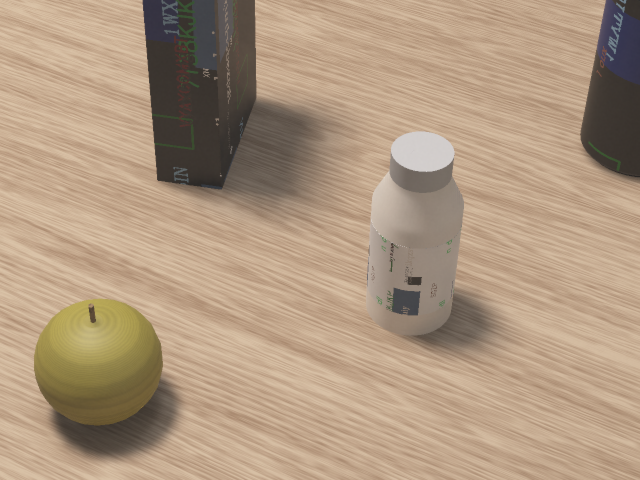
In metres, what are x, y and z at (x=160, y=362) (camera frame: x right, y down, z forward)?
(-0.075, 0.057, 0.630)

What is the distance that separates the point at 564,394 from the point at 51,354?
24.9 centimetres

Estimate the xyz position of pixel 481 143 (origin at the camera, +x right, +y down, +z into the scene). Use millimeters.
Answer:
(97, -58, 804)

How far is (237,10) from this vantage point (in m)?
0.740

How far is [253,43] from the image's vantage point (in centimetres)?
79.8

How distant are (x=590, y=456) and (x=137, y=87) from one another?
373 mm

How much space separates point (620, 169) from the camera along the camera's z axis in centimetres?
77.9

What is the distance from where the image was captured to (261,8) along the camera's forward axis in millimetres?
905

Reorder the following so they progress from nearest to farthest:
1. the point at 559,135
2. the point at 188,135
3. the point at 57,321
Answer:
the point at 57,321, the point at 188,135, the point at 559,135

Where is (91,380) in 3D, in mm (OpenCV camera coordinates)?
(-103, 63, 605)

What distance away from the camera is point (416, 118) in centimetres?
82.1

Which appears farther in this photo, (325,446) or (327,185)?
(327,185)

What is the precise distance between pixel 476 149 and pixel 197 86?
0.180m

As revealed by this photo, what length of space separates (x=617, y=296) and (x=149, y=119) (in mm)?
299

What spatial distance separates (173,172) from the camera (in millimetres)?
766

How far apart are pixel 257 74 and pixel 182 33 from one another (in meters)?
0.155

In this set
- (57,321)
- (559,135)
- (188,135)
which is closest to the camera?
(57,321)

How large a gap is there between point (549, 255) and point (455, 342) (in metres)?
0.086

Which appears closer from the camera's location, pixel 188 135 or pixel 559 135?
pixel 188 135

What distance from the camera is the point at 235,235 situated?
0.741 metres

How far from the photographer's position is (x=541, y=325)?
2.282 ft

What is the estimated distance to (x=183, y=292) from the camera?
2.323ft

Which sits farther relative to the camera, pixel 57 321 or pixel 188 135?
pixel 188 135
